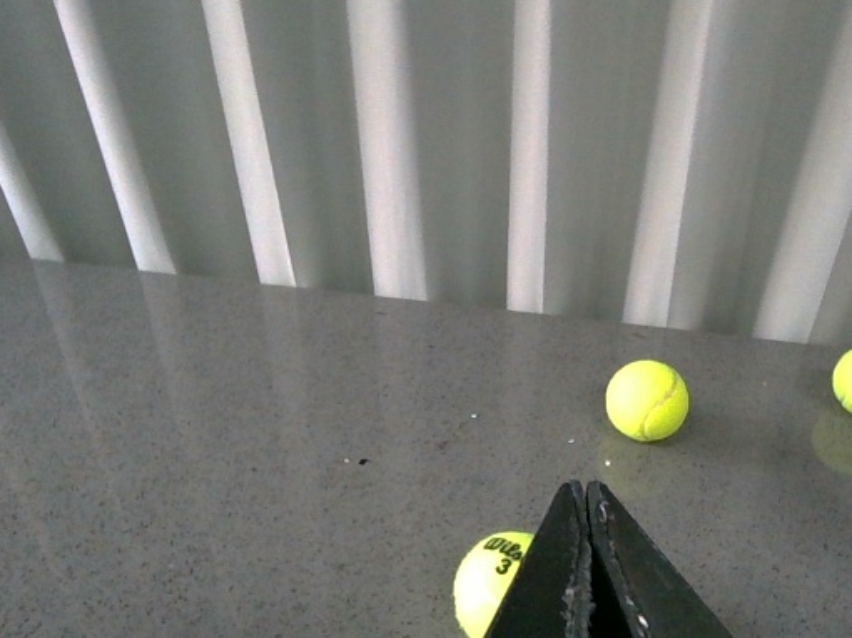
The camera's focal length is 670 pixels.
Query: would the ball at x=649, y=401 be more than 35 millimetres across
A: No
B: Yes
Result: B
Query: what is distance of the ball at x=649, y=401 to the camera
A: 327 millimetres
B: 528 millimetres
C: 853 millimetres
Result: B
